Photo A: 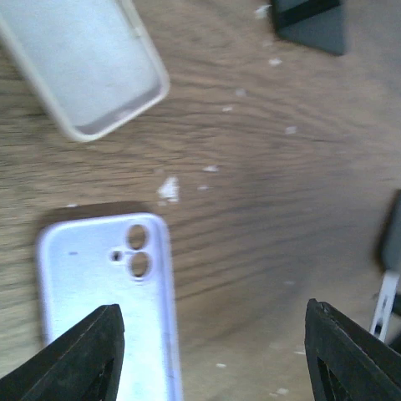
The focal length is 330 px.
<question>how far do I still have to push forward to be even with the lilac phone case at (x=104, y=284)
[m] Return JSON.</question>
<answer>{"value_m": 0.084}</answer>
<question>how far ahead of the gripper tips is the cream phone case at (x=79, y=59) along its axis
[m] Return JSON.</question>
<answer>{"value_m": 0.128}</answer>
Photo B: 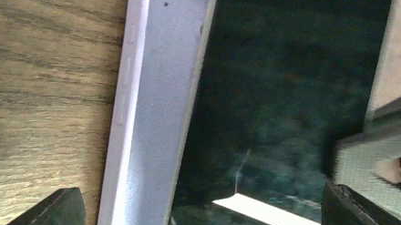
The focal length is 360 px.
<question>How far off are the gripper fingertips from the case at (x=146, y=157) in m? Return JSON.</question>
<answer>{"value_m": 0.060}</answer>
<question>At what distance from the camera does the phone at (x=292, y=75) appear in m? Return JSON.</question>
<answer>{"value_m": 0.126}</answer>
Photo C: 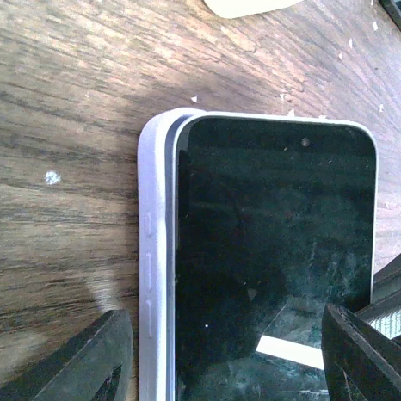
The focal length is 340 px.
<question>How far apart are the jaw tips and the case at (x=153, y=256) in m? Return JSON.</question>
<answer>{"value_m": 0.029}</answer>
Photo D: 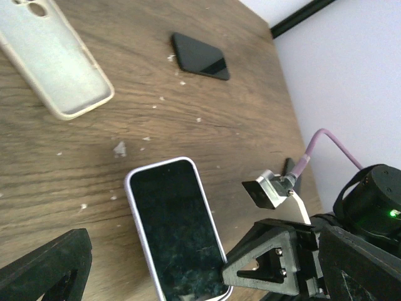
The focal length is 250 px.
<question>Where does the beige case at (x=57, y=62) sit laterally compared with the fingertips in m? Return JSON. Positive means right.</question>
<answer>{"right_m": -0.157}</answer>
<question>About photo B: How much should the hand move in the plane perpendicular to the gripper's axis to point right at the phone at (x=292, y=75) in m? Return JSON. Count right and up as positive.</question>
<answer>{"right_m": 0.032, "up_m": 0.019}</answer>
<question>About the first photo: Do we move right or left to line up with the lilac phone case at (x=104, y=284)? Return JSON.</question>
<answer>{"value": "left"}</answer>
